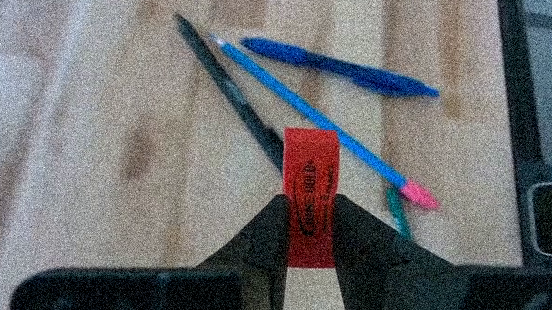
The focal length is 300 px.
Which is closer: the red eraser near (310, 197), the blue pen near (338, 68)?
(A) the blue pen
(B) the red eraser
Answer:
(B)
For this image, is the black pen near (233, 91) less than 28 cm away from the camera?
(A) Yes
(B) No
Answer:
(A)
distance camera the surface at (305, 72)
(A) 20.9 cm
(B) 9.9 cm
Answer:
(A)
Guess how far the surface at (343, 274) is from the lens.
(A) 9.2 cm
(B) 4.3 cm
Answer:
(A)
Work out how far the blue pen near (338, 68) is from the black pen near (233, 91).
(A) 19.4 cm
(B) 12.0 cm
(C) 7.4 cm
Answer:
(C)
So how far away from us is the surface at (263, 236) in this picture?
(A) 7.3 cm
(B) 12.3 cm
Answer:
(A)
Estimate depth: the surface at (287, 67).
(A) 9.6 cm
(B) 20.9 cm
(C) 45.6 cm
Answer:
(B)
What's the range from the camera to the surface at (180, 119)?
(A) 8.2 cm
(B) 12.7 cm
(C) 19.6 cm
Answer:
(C)
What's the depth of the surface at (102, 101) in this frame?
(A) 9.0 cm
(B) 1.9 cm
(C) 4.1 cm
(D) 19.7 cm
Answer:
(D)
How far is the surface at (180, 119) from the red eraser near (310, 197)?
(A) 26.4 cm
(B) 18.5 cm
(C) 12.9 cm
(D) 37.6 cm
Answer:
(C)
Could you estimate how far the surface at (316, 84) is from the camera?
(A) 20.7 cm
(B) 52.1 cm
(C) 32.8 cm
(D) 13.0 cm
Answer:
(A)
